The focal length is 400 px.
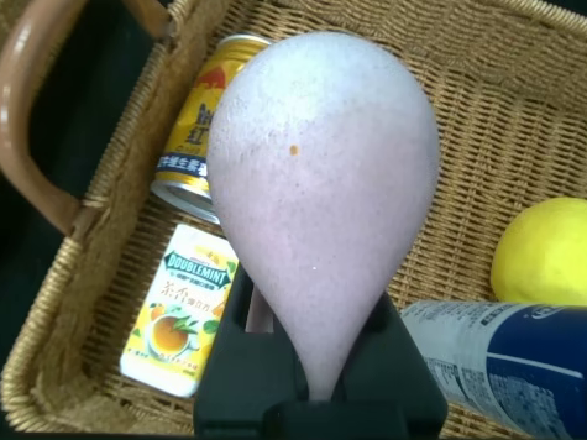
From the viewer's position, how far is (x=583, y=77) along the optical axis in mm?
270

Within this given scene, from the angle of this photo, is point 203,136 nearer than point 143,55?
Yes

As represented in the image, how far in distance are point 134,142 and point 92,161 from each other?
0.253 ft

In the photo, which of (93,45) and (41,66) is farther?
(93,45)

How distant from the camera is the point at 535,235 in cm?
23.0

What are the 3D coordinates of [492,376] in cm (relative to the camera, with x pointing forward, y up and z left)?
(14.6, -5.6, -7.0)

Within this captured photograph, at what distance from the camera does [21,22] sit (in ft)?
0.435

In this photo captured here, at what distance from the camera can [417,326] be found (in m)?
0.205

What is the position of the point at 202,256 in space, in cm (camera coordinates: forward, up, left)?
(20.0, -1.8, 4.6)

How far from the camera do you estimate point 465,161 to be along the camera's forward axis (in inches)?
11.05

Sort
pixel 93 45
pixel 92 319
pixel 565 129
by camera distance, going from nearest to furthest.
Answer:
pixel 92 319 → pixel 93 45 → pixel 565 129

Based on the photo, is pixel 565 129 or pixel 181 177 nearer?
pixel 181 177

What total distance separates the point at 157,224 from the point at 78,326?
0.073 metres

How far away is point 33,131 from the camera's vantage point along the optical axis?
24.8 centimetres

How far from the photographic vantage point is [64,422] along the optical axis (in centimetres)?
16.7

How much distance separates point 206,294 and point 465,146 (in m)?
0.201

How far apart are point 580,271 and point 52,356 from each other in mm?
266

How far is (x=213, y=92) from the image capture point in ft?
0.671

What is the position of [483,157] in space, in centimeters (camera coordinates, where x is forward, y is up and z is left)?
(28.4, 4.3, -13.0)

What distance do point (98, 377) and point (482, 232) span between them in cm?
25.6

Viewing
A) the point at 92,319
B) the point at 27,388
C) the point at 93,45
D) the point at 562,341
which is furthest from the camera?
the point at 93,45

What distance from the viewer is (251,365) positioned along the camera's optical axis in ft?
0.260

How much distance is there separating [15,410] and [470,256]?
10.38 inches
